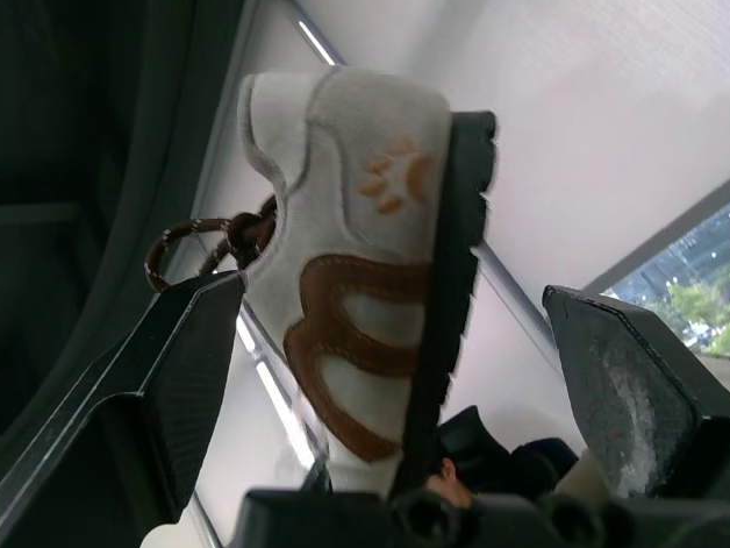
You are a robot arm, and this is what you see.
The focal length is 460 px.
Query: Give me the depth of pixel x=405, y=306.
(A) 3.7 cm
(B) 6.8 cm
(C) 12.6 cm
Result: C
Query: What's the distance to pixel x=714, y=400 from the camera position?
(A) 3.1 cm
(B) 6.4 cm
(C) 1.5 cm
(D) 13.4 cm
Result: B
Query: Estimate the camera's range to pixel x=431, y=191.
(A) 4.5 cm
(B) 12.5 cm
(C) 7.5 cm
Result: B
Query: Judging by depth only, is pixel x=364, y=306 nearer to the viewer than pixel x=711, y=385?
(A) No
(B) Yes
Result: A
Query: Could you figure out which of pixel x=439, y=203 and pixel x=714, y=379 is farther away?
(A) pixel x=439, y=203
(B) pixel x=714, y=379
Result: A
